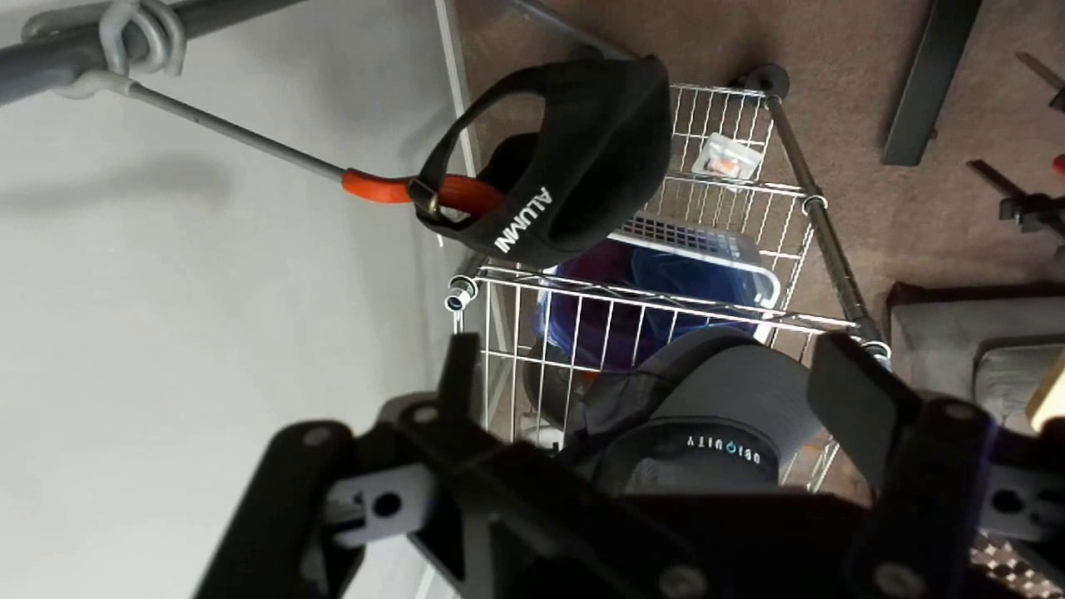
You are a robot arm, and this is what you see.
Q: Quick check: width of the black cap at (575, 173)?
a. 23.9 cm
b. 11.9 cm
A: b
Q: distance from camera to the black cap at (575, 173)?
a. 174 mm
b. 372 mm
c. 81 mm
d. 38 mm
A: b
